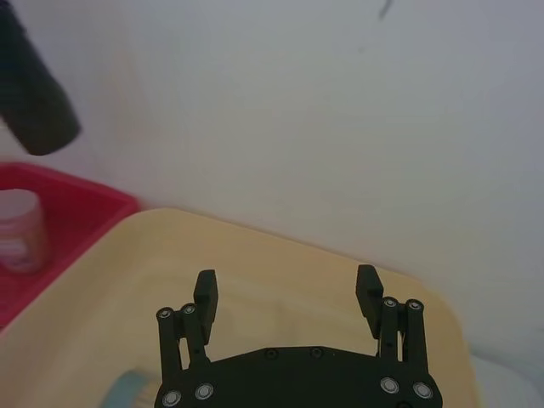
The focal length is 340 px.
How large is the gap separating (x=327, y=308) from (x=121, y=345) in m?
0.215

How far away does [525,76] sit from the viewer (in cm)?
24.2

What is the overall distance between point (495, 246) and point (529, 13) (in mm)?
204

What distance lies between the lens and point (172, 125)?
34.7 centimetres

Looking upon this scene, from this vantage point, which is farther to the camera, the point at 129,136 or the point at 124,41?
the point at 129,136

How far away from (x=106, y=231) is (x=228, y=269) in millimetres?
138

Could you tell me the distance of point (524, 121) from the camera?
0.259 m

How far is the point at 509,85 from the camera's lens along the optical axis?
0.816ft

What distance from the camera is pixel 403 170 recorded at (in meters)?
0.307

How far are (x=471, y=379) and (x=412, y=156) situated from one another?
0.214 metres

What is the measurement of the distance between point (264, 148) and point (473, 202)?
0.202m

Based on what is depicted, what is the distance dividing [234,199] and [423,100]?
213mm

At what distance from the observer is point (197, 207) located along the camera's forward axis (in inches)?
15.55

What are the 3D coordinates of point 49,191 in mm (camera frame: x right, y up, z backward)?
(-276, 15, -408)

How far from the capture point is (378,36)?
0.254 metres

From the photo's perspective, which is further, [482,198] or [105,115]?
[105,115]

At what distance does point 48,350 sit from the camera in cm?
27.7

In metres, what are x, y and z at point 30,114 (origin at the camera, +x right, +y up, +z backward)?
(-0.164, 0.060, -0.223)

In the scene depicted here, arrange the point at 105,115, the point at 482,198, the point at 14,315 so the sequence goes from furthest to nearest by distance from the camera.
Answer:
1. the point at 105,115
2. the point at 482,198
3. the point at 14,315

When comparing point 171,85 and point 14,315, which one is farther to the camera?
point 171,85

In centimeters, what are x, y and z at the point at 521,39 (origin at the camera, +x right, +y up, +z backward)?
(17.3, 11.4, -23.0)

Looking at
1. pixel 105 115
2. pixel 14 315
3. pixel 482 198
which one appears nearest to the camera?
pixel 14 315

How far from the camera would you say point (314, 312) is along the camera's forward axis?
0.374 metres
